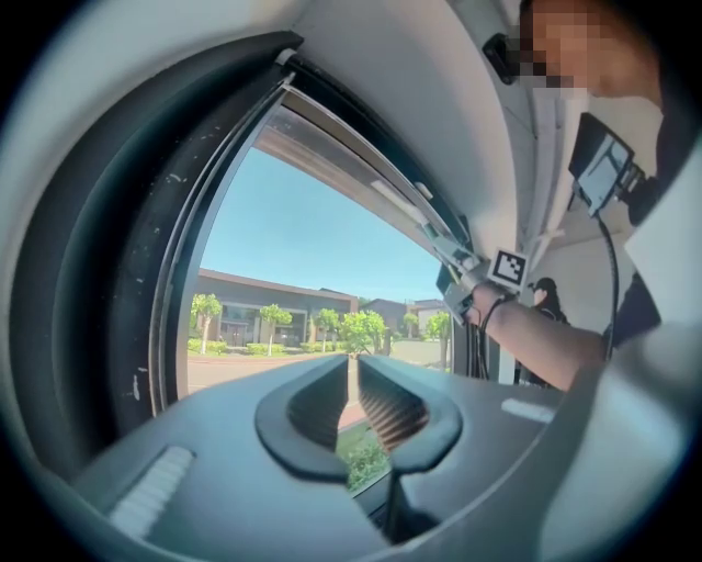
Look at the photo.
Along the optical axis, what's the offset from pixel (386, 420) to pixel (431, 135)?
[A] 10.3 inches
[B] 4.8 inches
A
Check whether the distance from the camera to pixel (491, 298) is below 4 inches.
[A] Yes
[B] No
B
Does pixel (483, 289) or pixel (490, 254) sit farther from the camera?
[A] pixel (483, 289)
[B] pixel (490, 254)
B
What distance separates pixel (490, 254) from pixel (491, 298)?
[A] 429.9 inches
[B] 202.2 inches
[C] 44.7 inches
[D] 95.1 inches
C
What's the camera depth reading for pixel (402, 152)?
[A] 11.4 inches
[B] 5.2 inches
A
distance from camera to pixel (493, 169)?
[A] 15.4 inches
[B] 8.9 inches
[C] 26.7 inches
A
